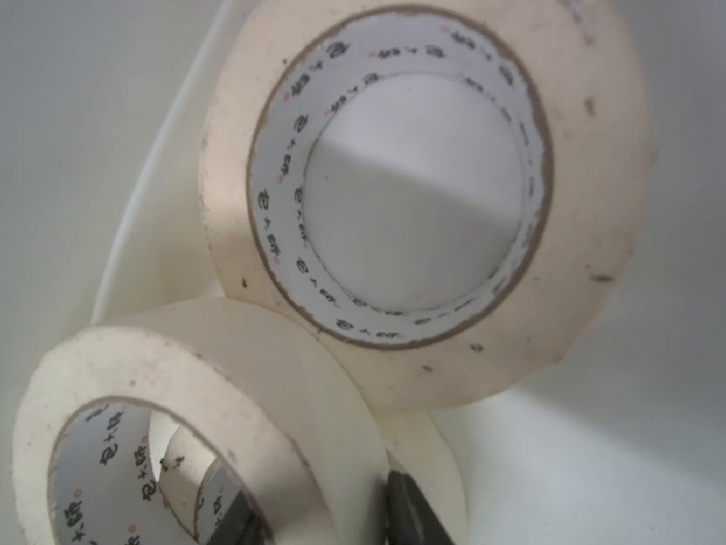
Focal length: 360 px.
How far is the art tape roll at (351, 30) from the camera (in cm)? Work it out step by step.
Physical size ~ 11.6 cm
Edges: (200, 190), (643, 190)
Size in the image = 643 - 200 = 443 px
Depth = focal length * physical size / size in the image = 360 * 11.6 / 443 = 9.4 cm
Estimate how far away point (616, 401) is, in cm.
11.7
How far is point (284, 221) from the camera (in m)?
0.13
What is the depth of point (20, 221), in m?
0.10
